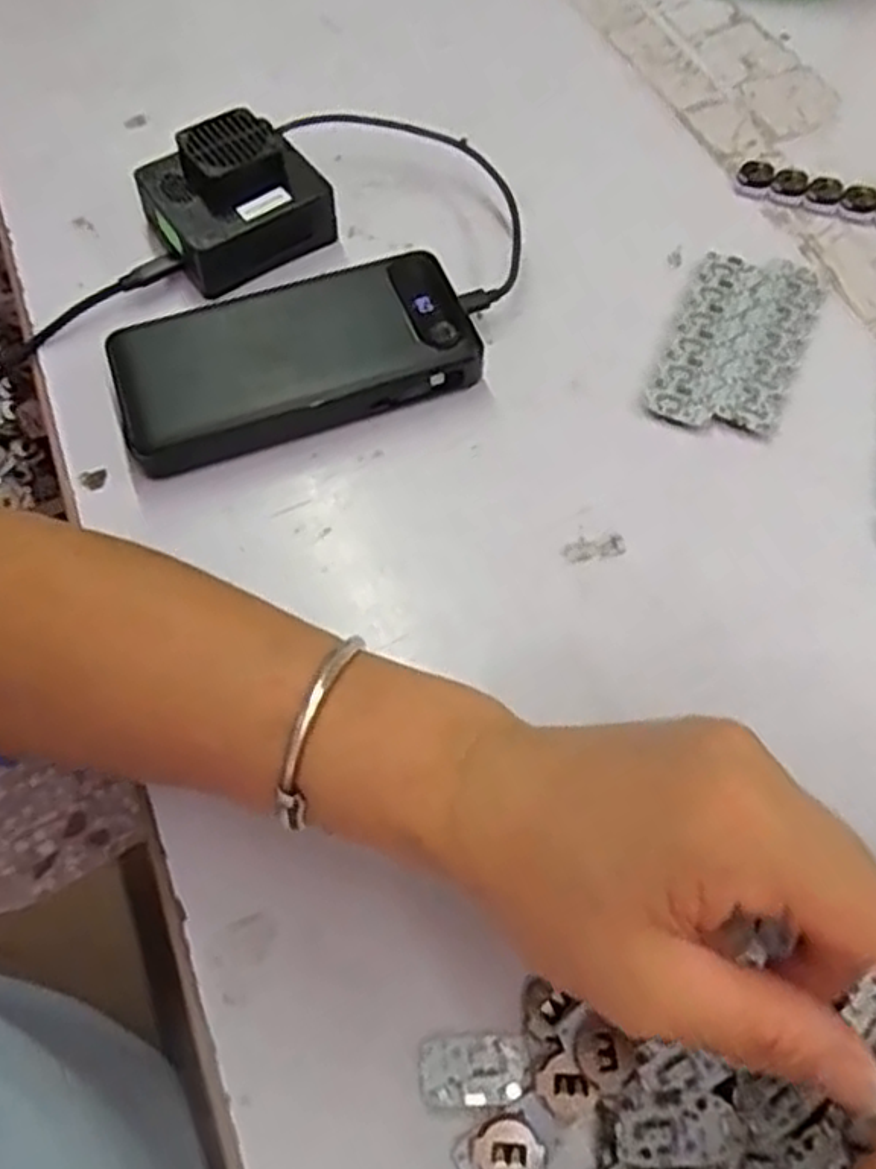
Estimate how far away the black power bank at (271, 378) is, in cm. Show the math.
Opposite edges: (117, 412), (469, 314)
Actual span ≈ 16.3 cm
Span in the image = sqrt((469 - 117)^2 + (412 - 314)^2) = 365 px
Focal length ≈ 970 px
Distance from the camera = focal length * actual span / span in the image = 970 * 16.3 / 365 = 43.3 cm
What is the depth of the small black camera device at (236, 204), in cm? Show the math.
Opposite edges: (163, 248), (320, 172)
Actual span ≈ 8.5 cm
Span in the image = sqrt((320 - 163)^2 + (248 - 172)^2) = 174 px
Distance from the camera = focal length * actual span / span in the image = 970 * 8.5 / 174 = 47.4 cm
